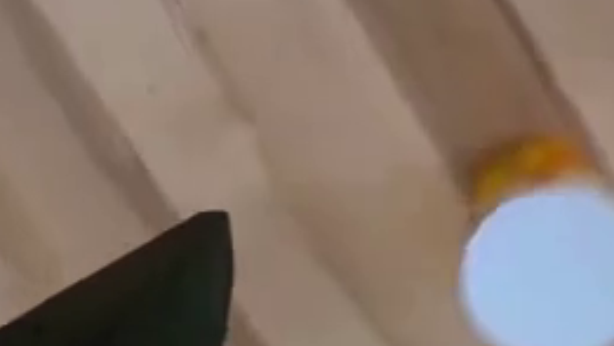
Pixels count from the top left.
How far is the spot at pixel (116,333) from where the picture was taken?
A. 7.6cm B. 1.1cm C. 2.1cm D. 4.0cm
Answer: A
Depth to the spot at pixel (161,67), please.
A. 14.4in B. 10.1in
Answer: B
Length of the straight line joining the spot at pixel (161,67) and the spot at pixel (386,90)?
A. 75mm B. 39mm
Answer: A
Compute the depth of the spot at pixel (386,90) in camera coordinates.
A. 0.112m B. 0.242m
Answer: B
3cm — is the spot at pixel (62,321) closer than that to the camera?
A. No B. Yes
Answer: A
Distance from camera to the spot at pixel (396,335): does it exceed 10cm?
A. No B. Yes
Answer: B
